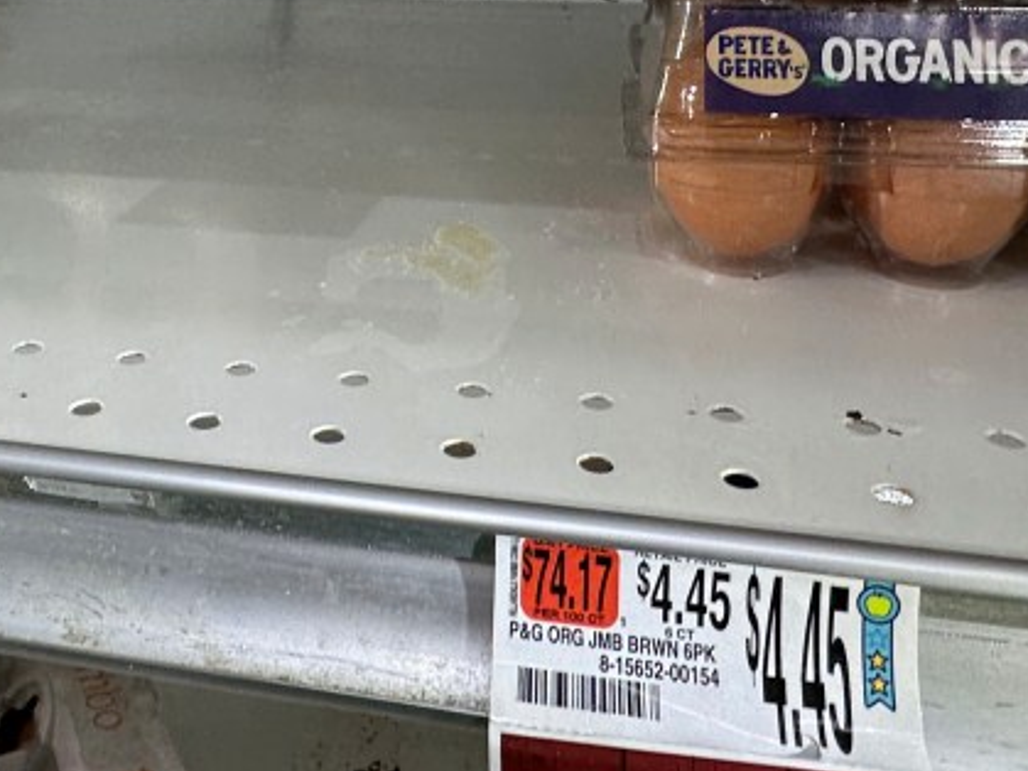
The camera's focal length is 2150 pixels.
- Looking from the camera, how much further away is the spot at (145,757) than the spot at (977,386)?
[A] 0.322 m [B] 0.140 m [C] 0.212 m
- [B] 0.140 m
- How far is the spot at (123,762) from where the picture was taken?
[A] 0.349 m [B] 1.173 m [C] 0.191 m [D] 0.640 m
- [D] 0.640 m
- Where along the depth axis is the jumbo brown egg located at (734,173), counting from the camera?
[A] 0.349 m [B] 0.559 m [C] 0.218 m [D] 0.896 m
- [B] 0.559 m
